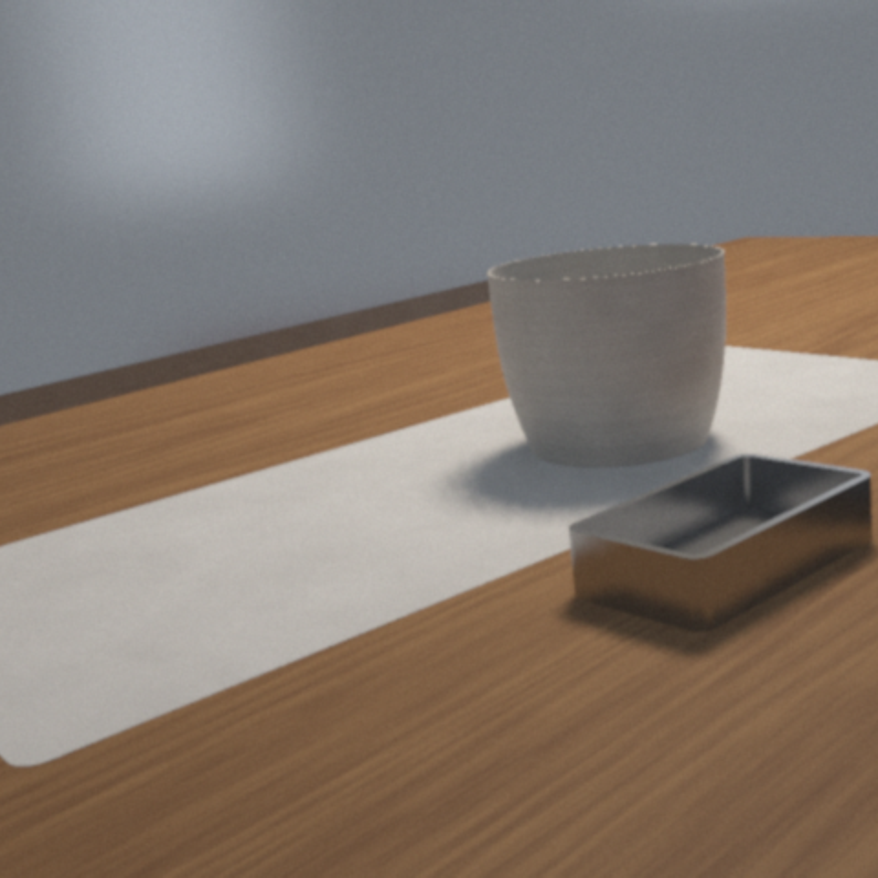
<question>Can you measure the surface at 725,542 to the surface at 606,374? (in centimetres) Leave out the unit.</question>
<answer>16</answer>
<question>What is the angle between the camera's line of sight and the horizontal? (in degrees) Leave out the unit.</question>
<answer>14</answer>
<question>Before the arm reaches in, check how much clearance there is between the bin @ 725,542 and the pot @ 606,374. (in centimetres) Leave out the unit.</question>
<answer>10</answer>
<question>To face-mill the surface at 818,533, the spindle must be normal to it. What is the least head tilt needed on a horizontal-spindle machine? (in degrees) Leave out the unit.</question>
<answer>0</answer>
